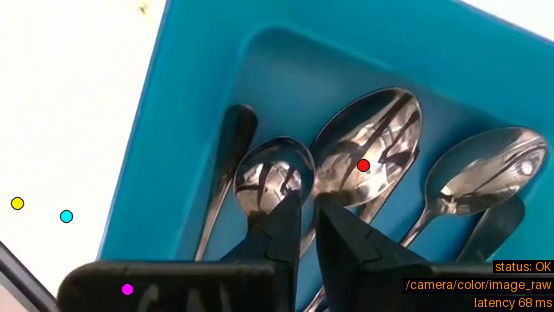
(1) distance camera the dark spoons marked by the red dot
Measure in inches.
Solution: About 4.6 inches
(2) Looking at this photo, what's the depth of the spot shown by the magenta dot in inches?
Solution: About 1.4 inches
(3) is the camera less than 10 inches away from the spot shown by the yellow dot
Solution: Yes
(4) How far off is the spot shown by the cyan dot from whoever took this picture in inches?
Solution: About 6.5 inches
